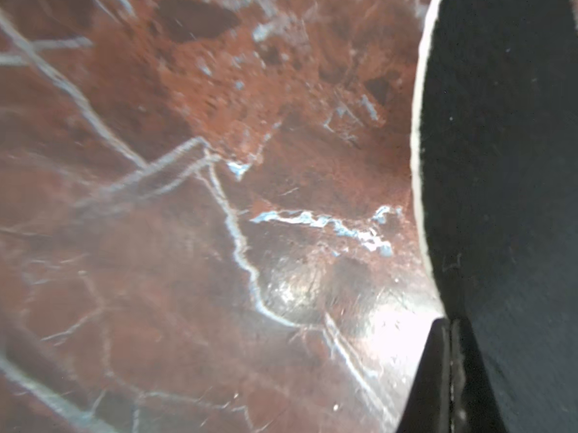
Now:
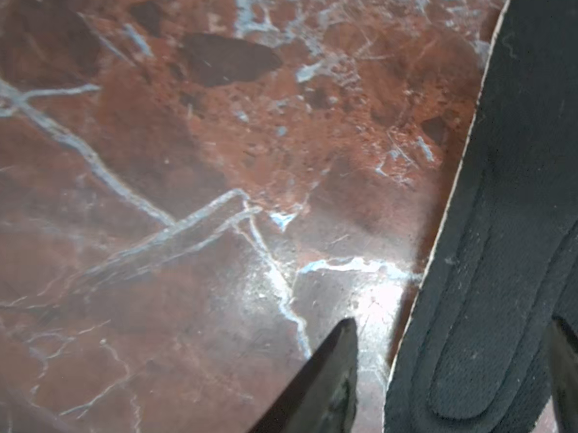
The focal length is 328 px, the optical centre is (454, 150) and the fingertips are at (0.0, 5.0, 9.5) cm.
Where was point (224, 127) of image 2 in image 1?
[190, 79]
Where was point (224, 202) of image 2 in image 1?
[188, 148]
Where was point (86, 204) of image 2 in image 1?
[75, 143]
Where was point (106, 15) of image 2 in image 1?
out of view
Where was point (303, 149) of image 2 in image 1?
[258, 102]
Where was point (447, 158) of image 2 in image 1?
[391, 118]
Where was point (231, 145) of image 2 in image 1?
[195, 96]
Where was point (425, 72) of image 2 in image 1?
[368, 33]
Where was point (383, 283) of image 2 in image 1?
[331, 239]
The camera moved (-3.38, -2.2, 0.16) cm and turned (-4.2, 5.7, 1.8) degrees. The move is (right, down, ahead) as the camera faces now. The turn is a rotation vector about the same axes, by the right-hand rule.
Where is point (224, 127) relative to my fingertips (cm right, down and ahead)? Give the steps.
Match in image 1: (190, 79)
Lens distortion: small
With the camera's turn undone = (190, 79) rotated by (4.2, -5.7, -1.8) degrees = (122, 55)
Parallax in x = 122 − 224 = -102 px
Pixels from centre = 122 − 454 = -332 px
Depth = (focal length × move right − pixels from centre × move ahead) / parallax = (328 × (-3.38) − (-332) × 0.16) / (-102) = (-1108.64 − (-53.12)) / (-102) = -1055.52 / (-102) = 10.3 cm
Right of the camera = (x − centre x) × depth / focal length = (224 − 454) × 10.3 / 328 = -7.2 cm
Down from the camera = (y − centre y) × depth / focal length = (127 − 150) × 10.3 / 328 = -0.7 cm
Offset = (right, down, depth) − fingertips = (-7.2, -0.7, 10.3) − (0.0, 5.0, 9.5) = (-7.2, -5.7, 0.8) cm
Would the fingertips close on that exact spot? no
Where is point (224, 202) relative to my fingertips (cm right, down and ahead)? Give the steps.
Match in image 1: (188, 148)
Lens distortion: small
With the camera's turn undone = (188, 148) rotated by (4.2, -5.7, -1.8) degrees = (128, 132)
Parallax in x = 128 − 224 = -96 px
Pixels from centre = 128 − 454 = -326 px
Depth = (focal length × move right − pixels from centre × move ahead) / parallax = (328 × (-3.38) − (-326) × 0.16) / (-96) = (-1108.64 − (-52.16)) / (-96) = -1056.48 / (-96) = 11.0 cm
Right of the camera = (x − centre x) × depth / focal length = (224 − 454) × 11.0 / 328 = -7.7 cm
Down from the camera = (y − centre y) × depth / focal length = (202 − 150) × 11.0 / 328 = 1.7 cm
Offset = (right, down, depth) − fingertips = (-7.7, 1.7, 11.0) − (0.0, 5.0, 9.5) = (-7.7, -3.3, 1.5) cm
Would the fingertips close on that exact spot? no
